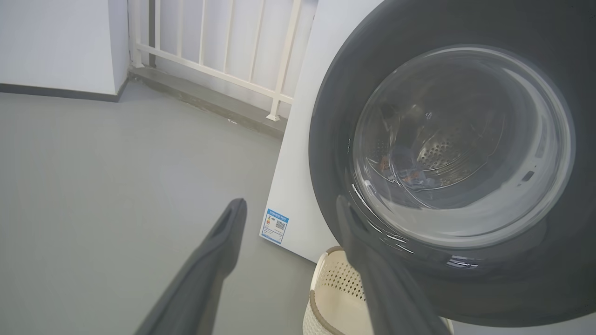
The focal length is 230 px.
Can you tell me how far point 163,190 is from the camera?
73.4 cm

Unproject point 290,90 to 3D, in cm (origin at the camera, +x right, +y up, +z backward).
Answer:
(-4.1, 37.7, -115.6)

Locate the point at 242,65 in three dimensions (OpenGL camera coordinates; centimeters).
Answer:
(-29.3, 51.7, -117.6)

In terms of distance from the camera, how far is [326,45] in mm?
409

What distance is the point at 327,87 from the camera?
415mm

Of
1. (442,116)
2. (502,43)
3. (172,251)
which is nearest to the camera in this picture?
(502,43)

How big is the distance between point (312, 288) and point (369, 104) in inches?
15.24

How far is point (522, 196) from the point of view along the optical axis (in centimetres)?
41.2

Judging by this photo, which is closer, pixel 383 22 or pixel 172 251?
pixel 383 22

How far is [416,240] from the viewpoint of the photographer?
0.470m

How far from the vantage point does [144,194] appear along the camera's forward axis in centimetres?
70.0

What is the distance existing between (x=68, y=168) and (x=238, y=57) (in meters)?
0.859

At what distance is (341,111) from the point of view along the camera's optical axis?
0.440 metres

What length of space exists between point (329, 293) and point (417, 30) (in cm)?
60.6

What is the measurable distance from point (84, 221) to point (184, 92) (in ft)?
3.027

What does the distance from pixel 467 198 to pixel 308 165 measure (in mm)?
340

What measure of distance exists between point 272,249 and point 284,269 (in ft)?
0.240

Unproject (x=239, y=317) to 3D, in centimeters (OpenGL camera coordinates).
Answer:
(-12.7, -33.1, -47.2)

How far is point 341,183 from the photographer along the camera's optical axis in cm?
48.4

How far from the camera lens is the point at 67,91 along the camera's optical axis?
104.4 cm

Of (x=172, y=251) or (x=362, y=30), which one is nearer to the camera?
(x=362, y=30)

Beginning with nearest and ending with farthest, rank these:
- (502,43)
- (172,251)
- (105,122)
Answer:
(502,43), (172,251), (105,122)

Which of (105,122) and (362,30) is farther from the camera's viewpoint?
(105,122)
